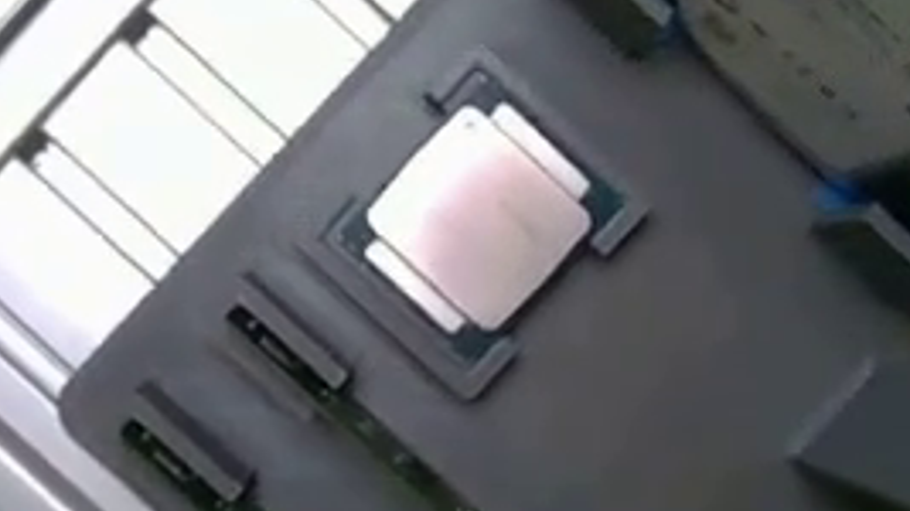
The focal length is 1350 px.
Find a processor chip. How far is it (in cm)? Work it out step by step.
Pixel: (478, 216)
Edge pixels: (411, 297), (550, 143)
Size in the image = √((550 - 411)² + (297 - 143)²) = 207 px
Physical size ≈ 4.9 cm
Distance = focal length × physical size / size in the image = 1350 × 4.9 / 207 = 32.0 cm
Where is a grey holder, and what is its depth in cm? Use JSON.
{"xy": [754, 383], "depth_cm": 32.8}
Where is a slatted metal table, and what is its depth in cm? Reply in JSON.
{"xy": [141, 175], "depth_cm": 33.5}
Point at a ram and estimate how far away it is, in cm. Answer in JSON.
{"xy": [455, 505], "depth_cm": 32.8}
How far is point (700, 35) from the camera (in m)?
0.307
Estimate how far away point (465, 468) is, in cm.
33.0
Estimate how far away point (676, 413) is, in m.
0.329
